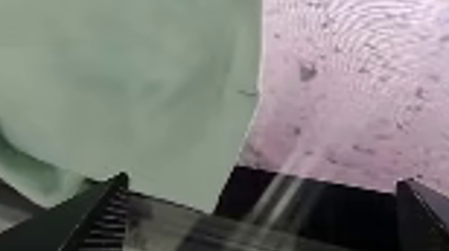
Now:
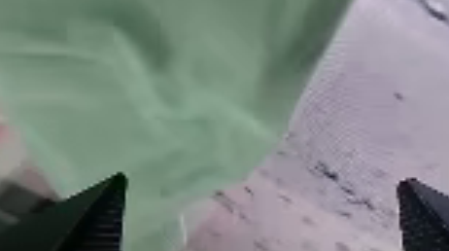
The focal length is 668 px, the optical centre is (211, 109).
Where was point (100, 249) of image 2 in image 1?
on the gripper
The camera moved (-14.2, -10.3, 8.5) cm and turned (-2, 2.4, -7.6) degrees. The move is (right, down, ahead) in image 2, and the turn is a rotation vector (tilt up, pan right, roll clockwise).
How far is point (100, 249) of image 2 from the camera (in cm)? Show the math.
Same point in image 1: it moves with the camera, so can't triangulate
Depth ~ 14.7 cm
